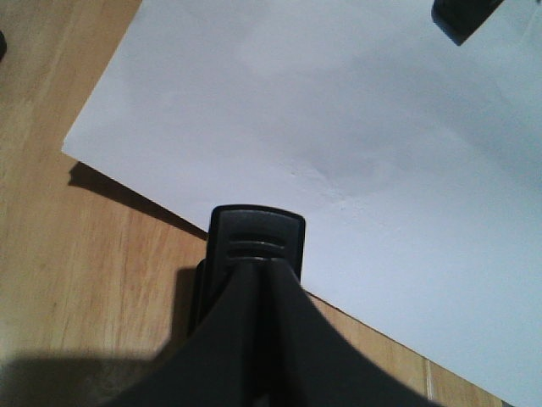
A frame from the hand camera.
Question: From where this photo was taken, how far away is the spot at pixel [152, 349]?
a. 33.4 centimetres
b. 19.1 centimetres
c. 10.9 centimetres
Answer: b.

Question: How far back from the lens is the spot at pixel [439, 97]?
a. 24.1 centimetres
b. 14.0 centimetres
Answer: a.

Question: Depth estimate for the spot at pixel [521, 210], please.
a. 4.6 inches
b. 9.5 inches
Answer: b.

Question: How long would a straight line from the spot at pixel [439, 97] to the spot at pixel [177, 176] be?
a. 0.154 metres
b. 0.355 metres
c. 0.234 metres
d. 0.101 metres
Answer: a.

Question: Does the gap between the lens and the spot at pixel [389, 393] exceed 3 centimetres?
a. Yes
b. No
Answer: a.

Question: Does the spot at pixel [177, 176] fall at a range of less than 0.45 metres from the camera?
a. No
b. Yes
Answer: b.

